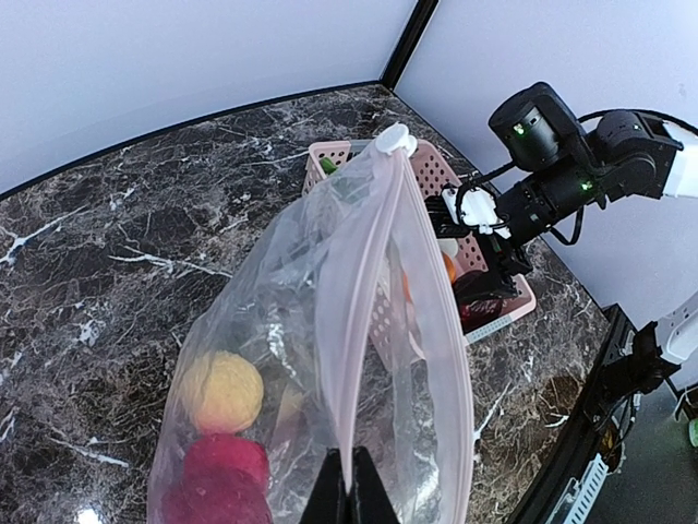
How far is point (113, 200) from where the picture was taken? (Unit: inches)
16.3
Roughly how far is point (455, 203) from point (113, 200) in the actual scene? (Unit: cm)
40.2
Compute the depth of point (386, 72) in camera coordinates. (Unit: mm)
800
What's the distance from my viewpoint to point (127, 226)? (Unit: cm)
40.2
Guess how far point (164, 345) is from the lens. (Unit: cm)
34.8
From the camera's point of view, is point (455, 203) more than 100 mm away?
yes
